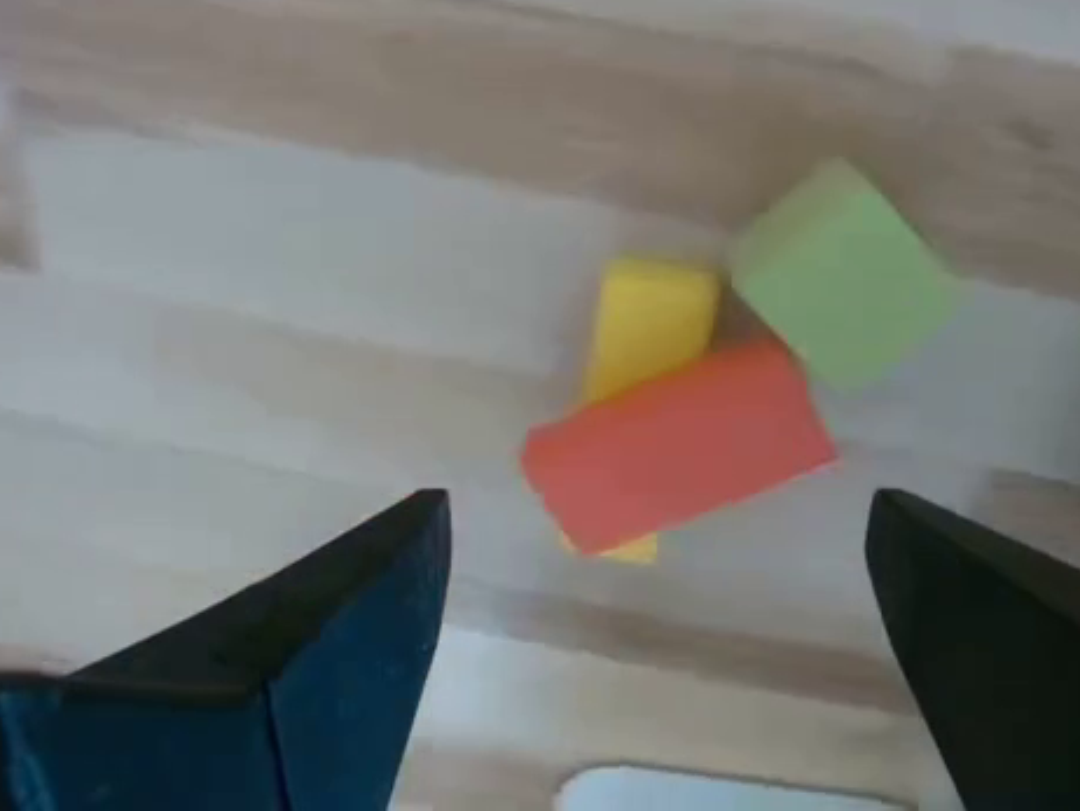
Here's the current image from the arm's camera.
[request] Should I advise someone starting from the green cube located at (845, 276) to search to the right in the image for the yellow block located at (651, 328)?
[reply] no
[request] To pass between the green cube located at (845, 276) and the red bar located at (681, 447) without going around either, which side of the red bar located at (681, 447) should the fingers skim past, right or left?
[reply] right
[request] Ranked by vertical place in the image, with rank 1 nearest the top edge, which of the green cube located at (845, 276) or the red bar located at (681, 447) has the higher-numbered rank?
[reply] the red bar
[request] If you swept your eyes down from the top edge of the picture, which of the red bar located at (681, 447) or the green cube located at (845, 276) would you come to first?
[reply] the green cube
